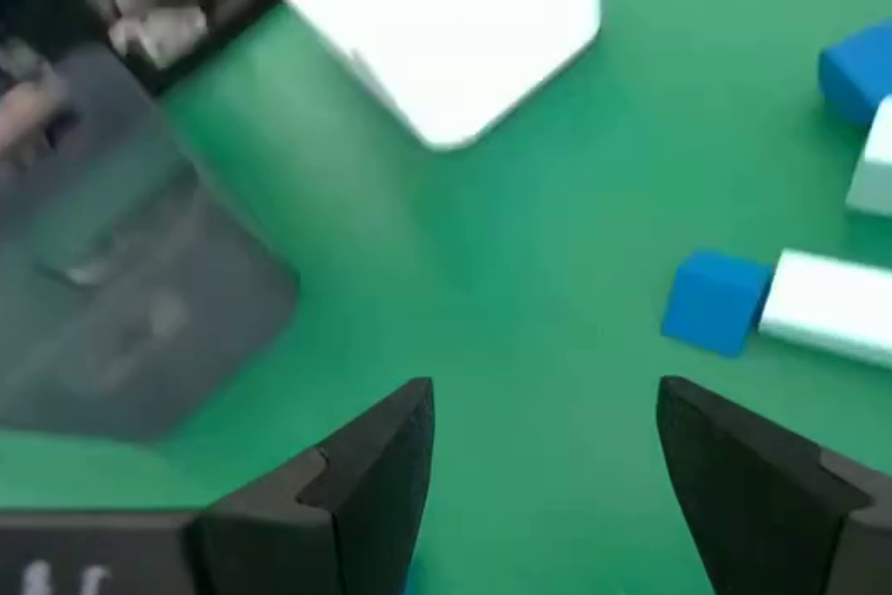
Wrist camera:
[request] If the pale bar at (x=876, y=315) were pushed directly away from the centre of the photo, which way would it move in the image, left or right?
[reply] right
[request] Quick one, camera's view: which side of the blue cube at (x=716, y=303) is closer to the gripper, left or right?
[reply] left
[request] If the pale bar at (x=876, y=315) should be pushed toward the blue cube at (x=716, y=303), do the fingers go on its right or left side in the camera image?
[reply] right
